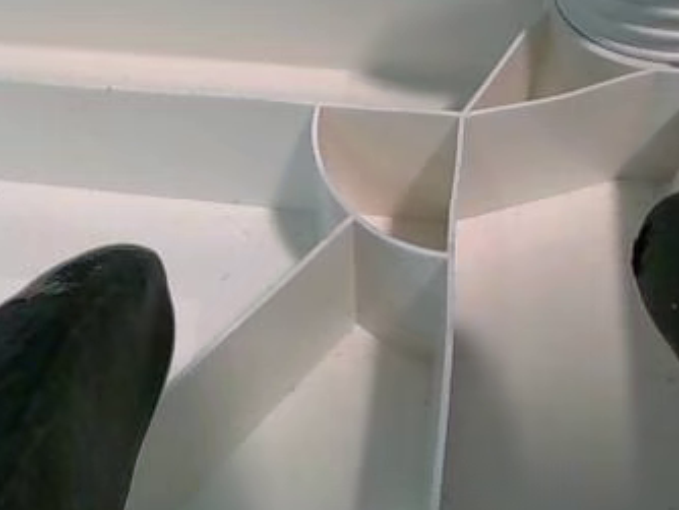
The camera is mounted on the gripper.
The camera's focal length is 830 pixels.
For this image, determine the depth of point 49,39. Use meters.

0.22 m.

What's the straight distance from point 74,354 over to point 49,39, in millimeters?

171 mm.

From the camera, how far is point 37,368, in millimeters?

70 mm.

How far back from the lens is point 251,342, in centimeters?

15 cm.

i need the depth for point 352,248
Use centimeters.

16 cm.

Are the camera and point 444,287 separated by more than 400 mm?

No.

